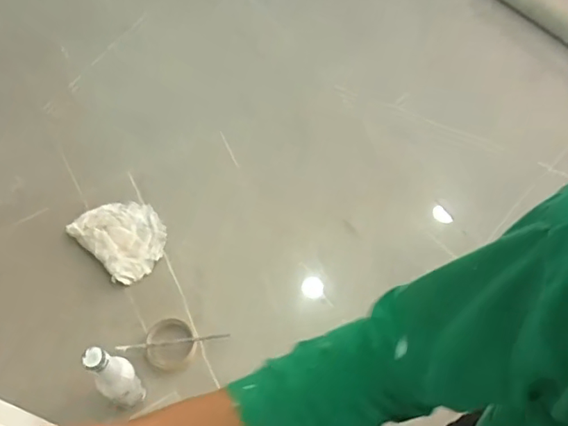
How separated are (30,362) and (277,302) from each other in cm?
43.0

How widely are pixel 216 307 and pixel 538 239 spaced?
0.724 meters

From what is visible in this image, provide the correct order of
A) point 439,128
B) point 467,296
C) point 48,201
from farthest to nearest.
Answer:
point 48,201, point 439,128, point 467,296

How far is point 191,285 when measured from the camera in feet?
3.097

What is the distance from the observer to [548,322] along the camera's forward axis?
0.252 metres

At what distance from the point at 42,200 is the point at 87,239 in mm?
401

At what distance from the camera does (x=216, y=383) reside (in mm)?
863

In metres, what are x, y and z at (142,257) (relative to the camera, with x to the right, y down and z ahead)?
(-0.263, 0.083, 0.985)

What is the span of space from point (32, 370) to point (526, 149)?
3.604 ft

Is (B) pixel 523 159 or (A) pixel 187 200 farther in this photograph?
(B) pixel 523 159

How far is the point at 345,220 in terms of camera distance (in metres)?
1.089

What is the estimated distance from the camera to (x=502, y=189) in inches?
47.21

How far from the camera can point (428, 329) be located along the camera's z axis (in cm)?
37.0

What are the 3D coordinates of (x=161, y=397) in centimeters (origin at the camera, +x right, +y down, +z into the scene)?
(-19.5, 29.5, 84.2)

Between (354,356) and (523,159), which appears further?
(523,159)

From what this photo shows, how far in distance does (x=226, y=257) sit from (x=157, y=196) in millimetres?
199

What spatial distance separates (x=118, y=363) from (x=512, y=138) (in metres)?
0.945

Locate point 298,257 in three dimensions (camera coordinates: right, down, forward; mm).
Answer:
(28, 83, 997)

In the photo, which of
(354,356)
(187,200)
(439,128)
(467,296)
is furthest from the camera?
(439,128)

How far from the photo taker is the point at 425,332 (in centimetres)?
37.6

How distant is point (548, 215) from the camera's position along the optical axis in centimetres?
25.1

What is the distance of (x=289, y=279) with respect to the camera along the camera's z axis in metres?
0.967

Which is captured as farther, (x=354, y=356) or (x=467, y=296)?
(x=354, y=356)
